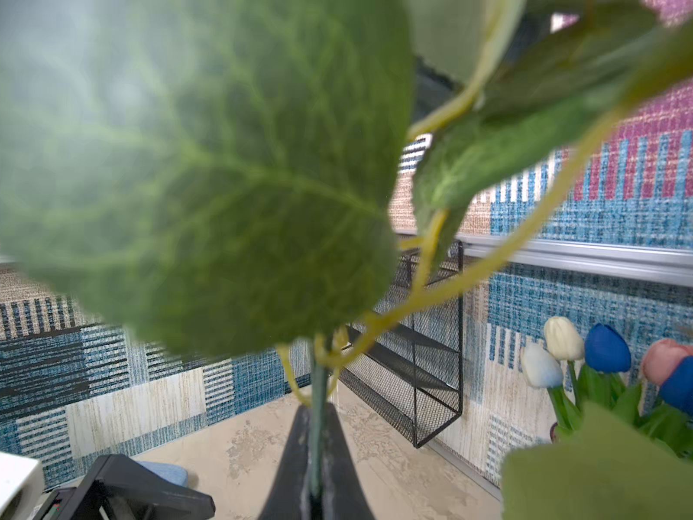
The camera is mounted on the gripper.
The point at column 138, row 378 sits 23 in from the camera.
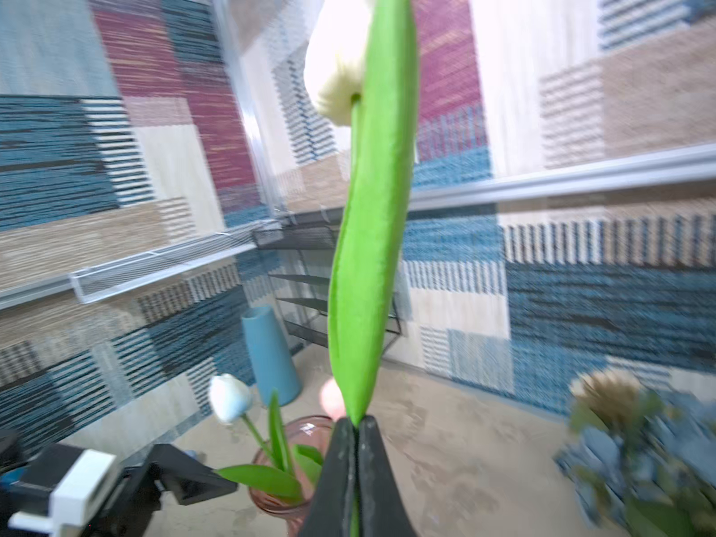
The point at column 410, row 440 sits 22 in from the camera.
